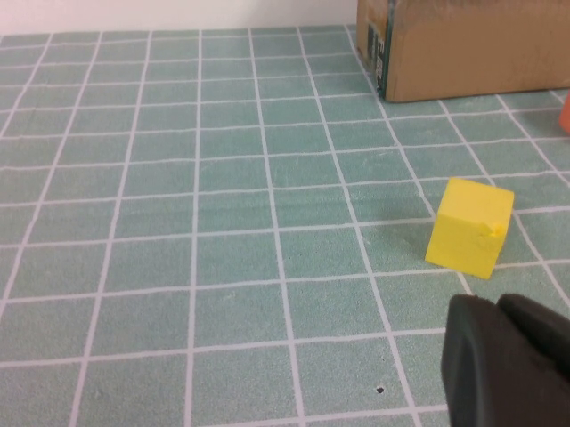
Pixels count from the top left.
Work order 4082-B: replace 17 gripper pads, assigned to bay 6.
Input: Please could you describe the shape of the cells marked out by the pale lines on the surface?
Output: The cells look like squares or rectangles, skewed a little by the camera's angle.
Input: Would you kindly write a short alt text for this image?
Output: A small block rests on a gridded green surface near a dark gripper.
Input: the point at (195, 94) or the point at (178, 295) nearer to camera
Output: The point at (178, 295)
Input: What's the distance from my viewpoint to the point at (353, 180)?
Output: 0.361 meters
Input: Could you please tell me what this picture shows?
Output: It shows a green surface marked with a pale grid, with a yellow block on it, a brown box-like object and a bit of something red near the edges, and a dark gripper part in the lower right corner.
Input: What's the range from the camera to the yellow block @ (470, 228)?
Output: 0.277 meters
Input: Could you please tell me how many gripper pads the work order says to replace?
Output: 17 gripper pads
